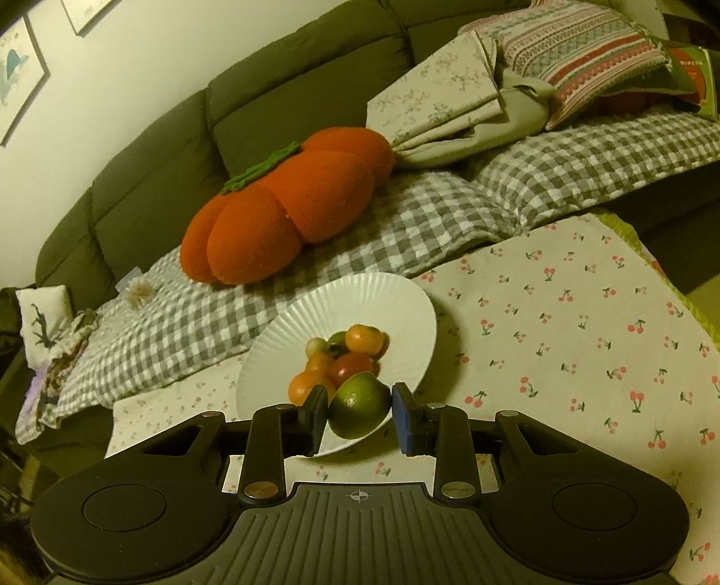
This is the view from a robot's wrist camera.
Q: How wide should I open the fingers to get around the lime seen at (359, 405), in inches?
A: Around 1.1 inches
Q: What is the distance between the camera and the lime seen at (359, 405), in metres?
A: Around 0.129 metres
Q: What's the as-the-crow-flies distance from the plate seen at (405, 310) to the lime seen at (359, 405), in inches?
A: Around 7.7 inches
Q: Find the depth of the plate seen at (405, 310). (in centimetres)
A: Around 31.6 centimetres
